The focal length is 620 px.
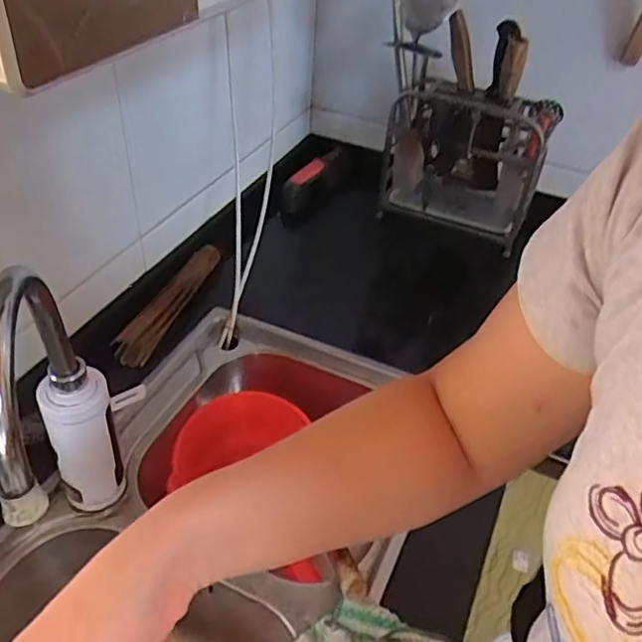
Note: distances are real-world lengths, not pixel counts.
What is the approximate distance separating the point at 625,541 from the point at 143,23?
1.405ft

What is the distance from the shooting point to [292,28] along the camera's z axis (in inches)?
40.49

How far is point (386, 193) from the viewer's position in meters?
1.168

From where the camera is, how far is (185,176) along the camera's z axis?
36.88 inches

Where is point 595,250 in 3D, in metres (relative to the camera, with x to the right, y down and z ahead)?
(0.127, -0.032, 0.289)

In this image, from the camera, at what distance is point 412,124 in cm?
106.0

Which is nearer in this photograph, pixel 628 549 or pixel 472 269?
pixel 628 549

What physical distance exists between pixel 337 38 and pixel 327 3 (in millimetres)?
76

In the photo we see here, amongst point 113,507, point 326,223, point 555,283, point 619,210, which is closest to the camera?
point 619,210

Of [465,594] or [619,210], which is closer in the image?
[619,210]

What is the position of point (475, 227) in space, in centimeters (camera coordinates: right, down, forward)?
(27.4, -16.6, 110.3)

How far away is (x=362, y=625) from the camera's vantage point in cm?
59.9

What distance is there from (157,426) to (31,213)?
30.2 cm

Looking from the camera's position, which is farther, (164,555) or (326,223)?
(326,223)

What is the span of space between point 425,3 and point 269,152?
1.211 ft

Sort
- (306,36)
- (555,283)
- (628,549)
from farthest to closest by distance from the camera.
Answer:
(306,36) > (555,283) > (628,549)

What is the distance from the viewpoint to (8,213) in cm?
68.9

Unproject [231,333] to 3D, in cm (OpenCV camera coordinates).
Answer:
(-13.4, 1.9, 93.1)

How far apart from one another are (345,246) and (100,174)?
70.0 cm

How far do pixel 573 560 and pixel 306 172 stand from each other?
1.006m

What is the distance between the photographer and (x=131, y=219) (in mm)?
846

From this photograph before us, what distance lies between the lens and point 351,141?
1.221m

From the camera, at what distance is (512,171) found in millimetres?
1034
